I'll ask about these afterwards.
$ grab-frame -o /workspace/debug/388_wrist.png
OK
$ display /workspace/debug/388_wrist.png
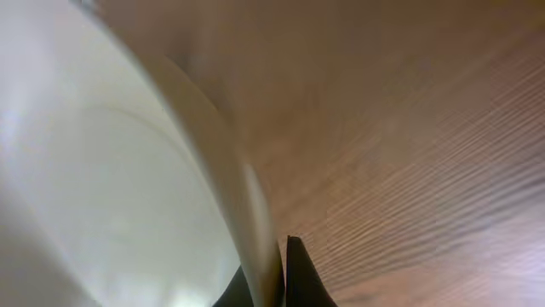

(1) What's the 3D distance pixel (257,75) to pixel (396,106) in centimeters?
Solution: 11.8 cm
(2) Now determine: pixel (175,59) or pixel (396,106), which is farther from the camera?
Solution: pixel (175,59)
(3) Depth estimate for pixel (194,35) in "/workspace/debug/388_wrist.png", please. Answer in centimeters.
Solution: 26.9 cm
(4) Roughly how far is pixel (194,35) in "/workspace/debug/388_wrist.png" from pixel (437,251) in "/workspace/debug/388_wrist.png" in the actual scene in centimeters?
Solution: 27.8 cm
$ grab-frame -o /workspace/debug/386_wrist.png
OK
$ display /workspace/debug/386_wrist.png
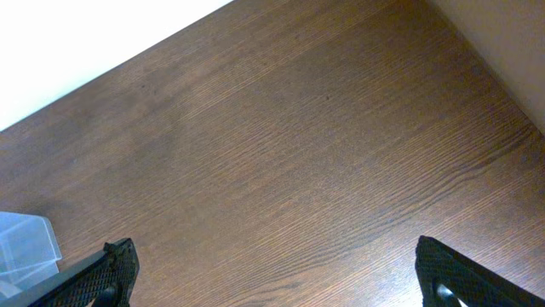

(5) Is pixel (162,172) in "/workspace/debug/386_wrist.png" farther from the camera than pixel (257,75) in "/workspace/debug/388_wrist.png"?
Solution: yes
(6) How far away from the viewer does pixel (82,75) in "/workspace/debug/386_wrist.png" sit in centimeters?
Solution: 43.1 cm
